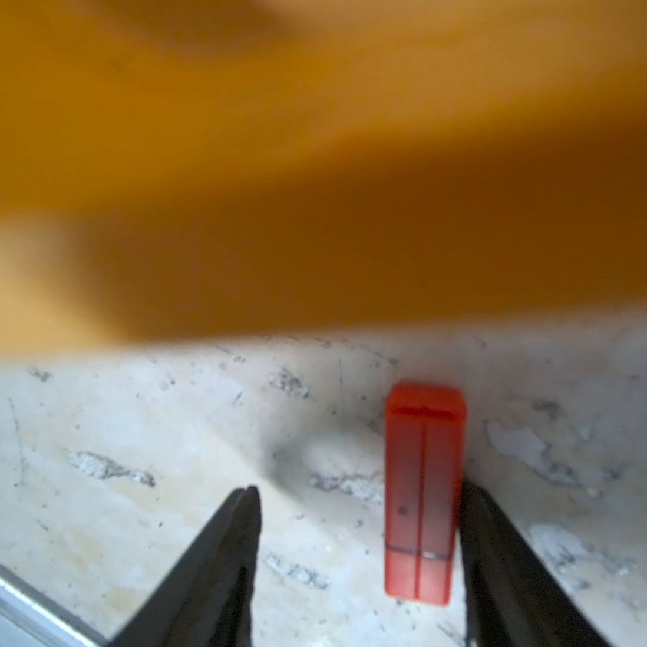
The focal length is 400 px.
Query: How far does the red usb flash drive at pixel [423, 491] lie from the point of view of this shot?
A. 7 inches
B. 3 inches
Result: B
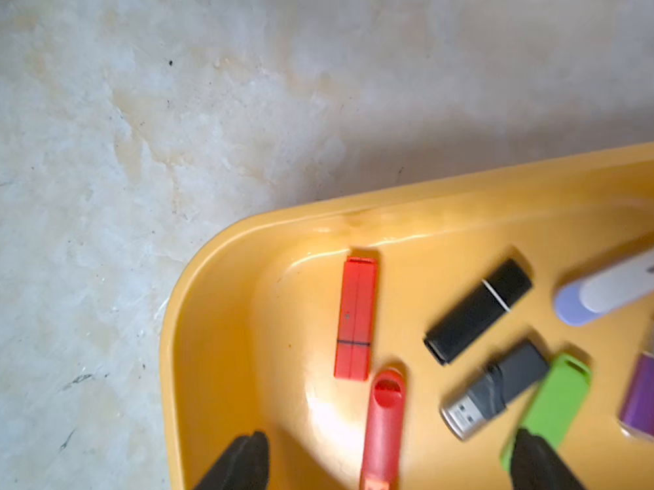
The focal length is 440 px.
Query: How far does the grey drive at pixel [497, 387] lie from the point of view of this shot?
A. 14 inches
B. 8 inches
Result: B
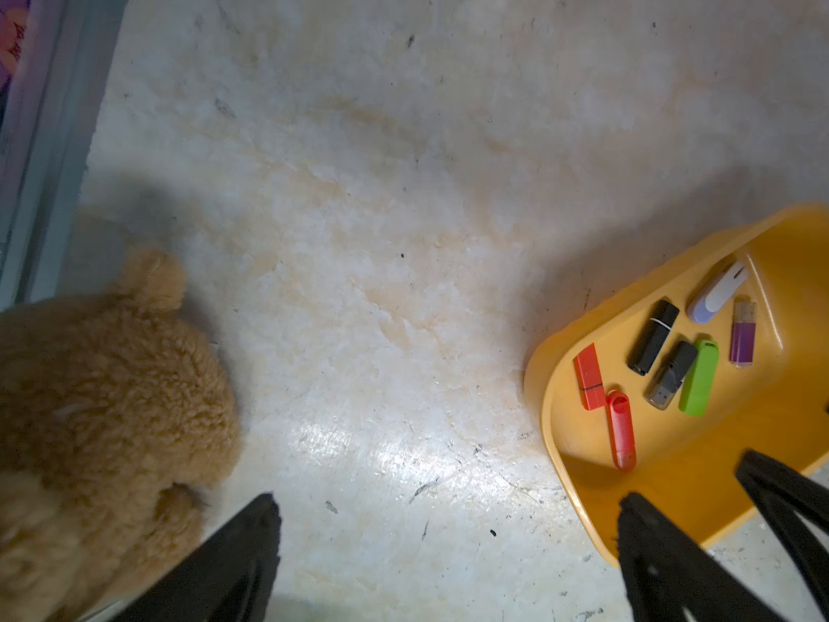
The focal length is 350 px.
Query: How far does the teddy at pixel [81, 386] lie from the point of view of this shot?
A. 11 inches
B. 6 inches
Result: B
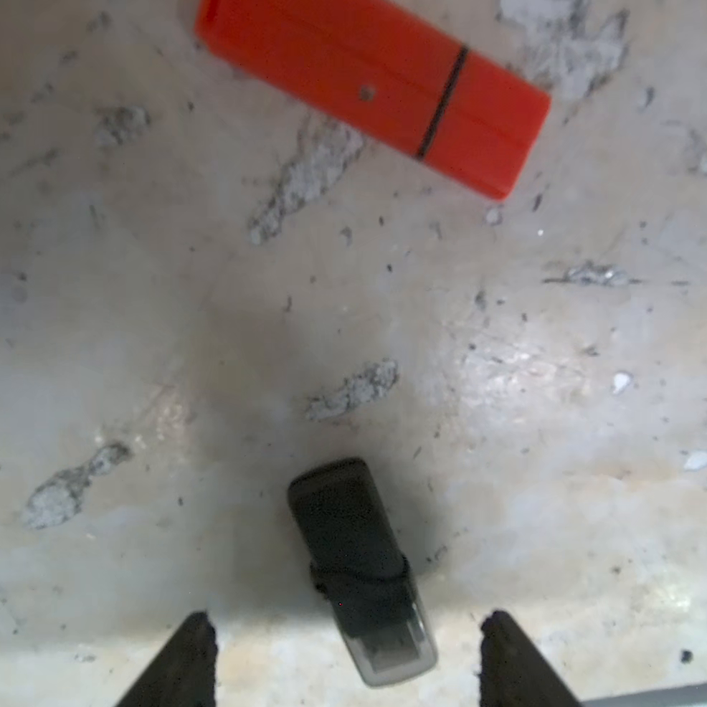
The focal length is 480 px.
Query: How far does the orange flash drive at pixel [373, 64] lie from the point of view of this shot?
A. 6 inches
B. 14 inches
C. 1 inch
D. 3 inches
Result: D
